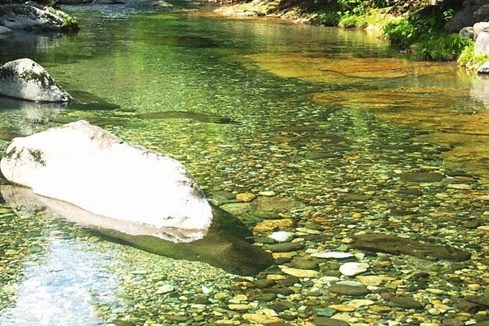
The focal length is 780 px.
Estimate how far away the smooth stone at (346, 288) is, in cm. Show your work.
Endpoints: (329, 286), (369, 290)
Real size ≈ 22.1 cm
Size in pixels = √((369 - 329)² + (290 - 286)²) = 40 px
Depth = focal length · real size / size in pixels = 780 · 22.1 / 40 = 430.9 cm
